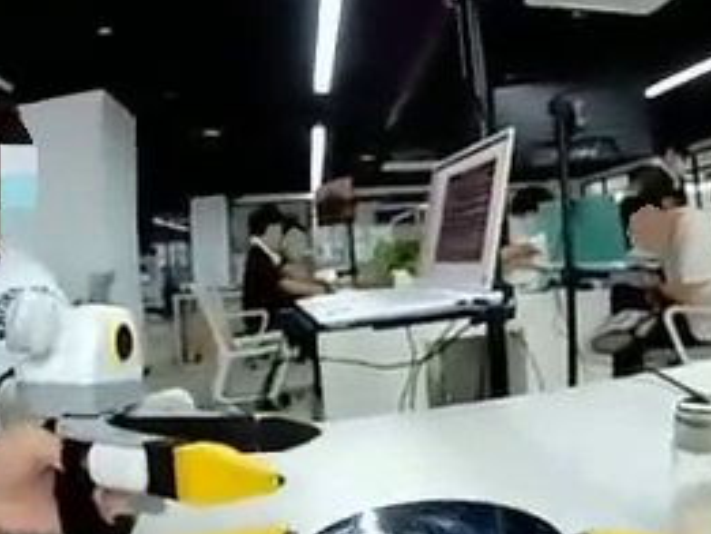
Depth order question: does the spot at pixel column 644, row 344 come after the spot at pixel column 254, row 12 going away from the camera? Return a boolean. False
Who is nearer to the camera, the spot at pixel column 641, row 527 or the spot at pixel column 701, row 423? The spot at pixel column 701, row 423
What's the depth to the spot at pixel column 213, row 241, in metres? ~5.12 metres
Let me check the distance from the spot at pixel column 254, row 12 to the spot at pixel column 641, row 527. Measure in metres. ~3.84 metres
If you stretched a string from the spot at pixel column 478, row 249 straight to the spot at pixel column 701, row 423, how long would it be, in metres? ~0.60 metres
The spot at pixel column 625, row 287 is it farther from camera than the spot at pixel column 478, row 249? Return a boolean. True
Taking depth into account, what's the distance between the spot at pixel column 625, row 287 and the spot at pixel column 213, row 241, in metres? ~3.81 metres
